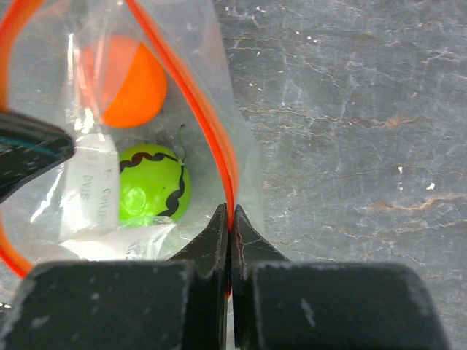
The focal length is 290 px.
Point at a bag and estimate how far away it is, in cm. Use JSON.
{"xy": [128, 74], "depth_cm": 24.3}
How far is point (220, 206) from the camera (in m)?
0.14
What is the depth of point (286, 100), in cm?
30.8
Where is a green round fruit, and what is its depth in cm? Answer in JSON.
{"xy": [155, 178], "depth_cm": 24.2}
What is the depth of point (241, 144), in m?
0.32
